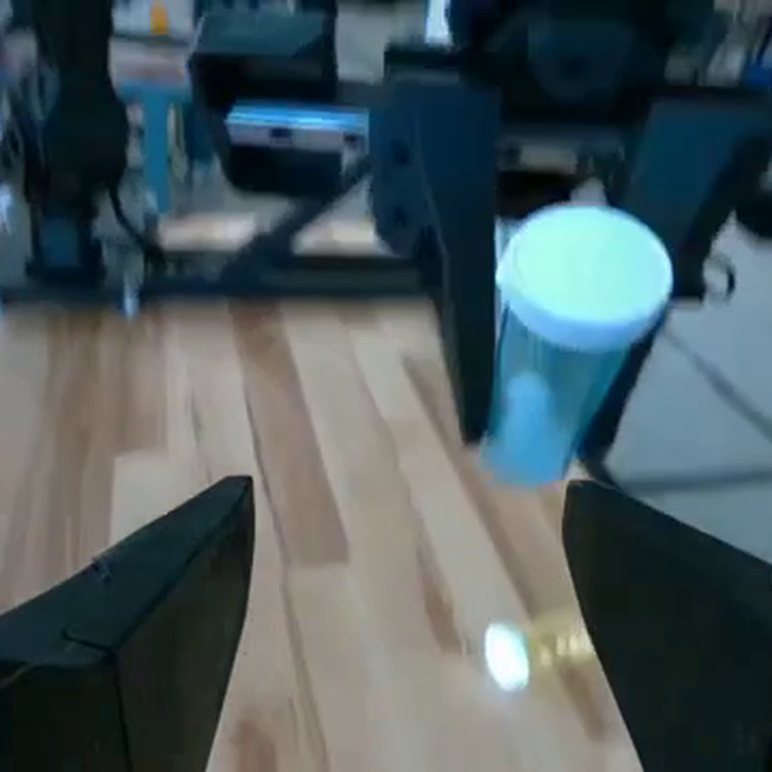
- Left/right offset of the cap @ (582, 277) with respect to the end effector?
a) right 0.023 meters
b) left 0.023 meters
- a
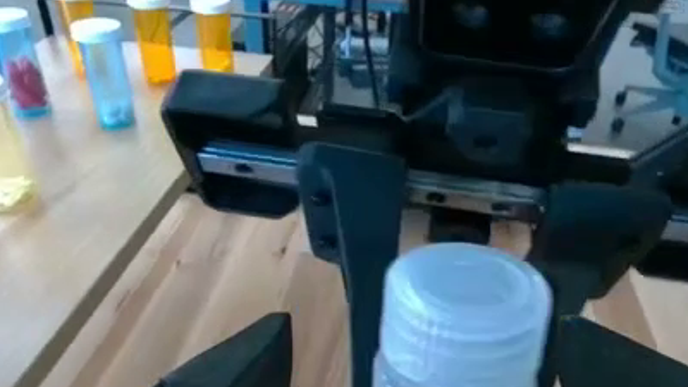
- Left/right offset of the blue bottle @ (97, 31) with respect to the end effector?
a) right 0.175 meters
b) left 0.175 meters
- b
